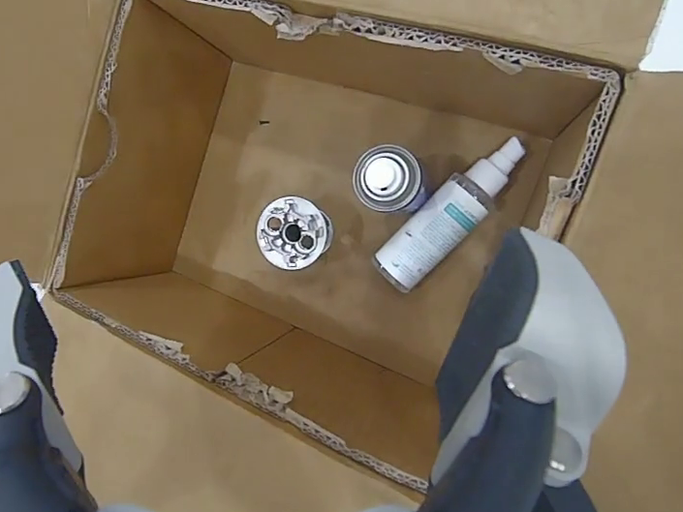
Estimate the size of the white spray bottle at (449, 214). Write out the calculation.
Physical size ≈ 14.4 cm
Edges: (386, 279), (521, 143)
Size in the image = √((521 − 386)² + (279 − 143)²) = 192 px
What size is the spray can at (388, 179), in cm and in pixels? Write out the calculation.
Physical size ≈ 5.0 cm
Edges: (353, 179), (423, 179)
Size in the image = 423 − 353 = 70 px
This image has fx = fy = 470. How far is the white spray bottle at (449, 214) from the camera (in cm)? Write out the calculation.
Depth = focal length × physical size / size in the image = 470 × 14.4 / 192 = 35.2 cm
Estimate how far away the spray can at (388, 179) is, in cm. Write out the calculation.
Depth = focal length × physical size / size in the image = 470 × 5.0 / 70 = 33.6 cm
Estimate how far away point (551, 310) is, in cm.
7.9
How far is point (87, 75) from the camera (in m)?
0.331
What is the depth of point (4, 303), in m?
0.098
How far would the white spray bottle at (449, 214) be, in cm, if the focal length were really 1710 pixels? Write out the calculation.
Depth = focal length × physical size / size in the image = 1710 × 14.4 / 192 = 128.2 cm
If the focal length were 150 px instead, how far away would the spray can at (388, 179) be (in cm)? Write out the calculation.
Depth = focal length × physical size / size in the image = 150 × 5.0 / 70 = 10.7 cm
